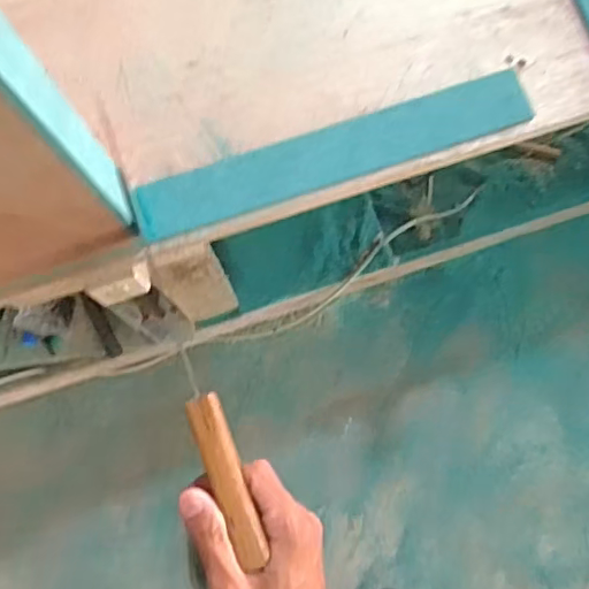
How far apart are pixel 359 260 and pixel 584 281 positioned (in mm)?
508

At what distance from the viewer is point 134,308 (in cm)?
110.1

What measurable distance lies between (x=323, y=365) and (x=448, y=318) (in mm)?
273

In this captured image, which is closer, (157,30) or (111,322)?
(157,30)

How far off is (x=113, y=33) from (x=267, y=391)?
84.9 centimetres

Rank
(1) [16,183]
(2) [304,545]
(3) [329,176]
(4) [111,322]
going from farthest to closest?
1. (4) [111,322]
2. (3) [329,176]
3. (2) [304,545]
4. (1) [16,183]

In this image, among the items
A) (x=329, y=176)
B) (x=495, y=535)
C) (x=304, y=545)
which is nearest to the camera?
(x=304, y=545)

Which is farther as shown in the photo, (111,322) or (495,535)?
(495,535)

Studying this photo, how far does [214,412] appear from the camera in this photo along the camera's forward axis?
0.45m

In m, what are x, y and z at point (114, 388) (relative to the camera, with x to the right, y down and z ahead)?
(-0.348, 0.179, 1.282)

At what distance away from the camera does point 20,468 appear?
1294 millimetres

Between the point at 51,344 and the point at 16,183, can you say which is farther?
the point at 51,344

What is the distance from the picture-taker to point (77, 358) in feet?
3.77

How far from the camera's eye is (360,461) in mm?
1267

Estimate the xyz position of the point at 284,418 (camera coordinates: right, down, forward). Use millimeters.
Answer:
(-18, 241, 1300)

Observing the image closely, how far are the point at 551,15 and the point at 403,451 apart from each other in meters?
0.91

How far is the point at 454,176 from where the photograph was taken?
1388 mm

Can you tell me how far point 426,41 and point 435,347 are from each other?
0.84m

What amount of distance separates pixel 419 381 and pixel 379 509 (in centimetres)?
25.6

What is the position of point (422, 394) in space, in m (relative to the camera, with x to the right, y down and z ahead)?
(0.259, 0.198, 1.319)

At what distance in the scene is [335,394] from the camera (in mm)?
1313

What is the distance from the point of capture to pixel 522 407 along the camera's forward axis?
1315mm

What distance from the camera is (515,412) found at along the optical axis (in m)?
1.31
